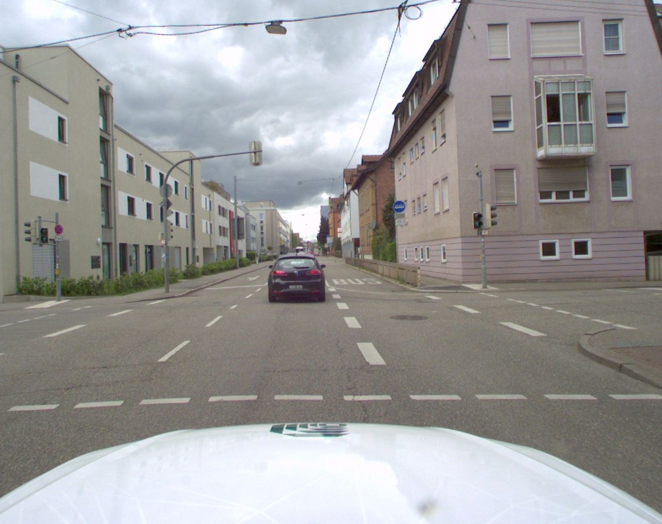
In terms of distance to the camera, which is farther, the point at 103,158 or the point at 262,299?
the point at 103,158

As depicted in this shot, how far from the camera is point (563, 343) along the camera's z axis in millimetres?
7649

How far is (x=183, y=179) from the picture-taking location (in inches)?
1769

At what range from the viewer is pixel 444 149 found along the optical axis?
65.7 ft

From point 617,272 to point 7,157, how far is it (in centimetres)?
2459

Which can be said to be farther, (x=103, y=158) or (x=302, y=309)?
(x=103, y=158)

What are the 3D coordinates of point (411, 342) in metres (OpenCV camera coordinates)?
(1.31, 1.30, 7.89)

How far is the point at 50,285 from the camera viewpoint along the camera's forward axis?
1802 cm

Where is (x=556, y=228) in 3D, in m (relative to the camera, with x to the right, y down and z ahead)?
(8.63, -1.28, 18.62)

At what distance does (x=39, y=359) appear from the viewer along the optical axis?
710 cm

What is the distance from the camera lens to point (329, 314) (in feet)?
36.6

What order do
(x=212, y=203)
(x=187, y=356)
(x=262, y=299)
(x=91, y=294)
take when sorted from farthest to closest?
(x=212, y=203), (x=91, y=294), (x=262, y=299), (x=187, y=356)

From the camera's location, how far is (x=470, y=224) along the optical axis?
18445 mm

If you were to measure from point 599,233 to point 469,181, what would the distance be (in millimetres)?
5361

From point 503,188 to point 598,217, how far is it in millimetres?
3759

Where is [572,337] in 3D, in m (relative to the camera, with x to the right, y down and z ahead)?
(3.97, 1.21, 8.06)

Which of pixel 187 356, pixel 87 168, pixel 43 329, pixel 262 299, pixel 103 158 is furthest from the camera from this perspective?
pixel 103 158

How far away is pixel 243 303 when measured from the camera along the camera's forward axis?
13963 millimetres

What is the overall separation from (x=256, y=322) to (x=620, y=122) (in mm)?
17643

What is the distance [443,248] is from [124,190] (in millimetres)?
21141

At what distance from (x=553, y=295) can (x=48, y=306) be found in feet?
55.5

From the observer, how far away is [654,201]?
18753mm

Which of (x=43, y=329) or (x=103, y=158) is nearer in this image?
(x=43, y=329)
